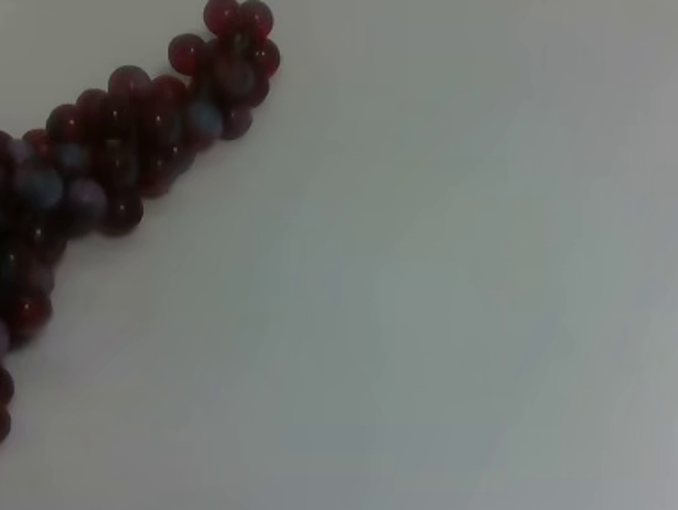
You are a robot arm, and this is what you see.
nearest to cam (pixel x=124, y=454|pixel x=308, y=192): pixel x=124, y=454
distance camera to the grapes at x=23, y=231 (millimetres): 415
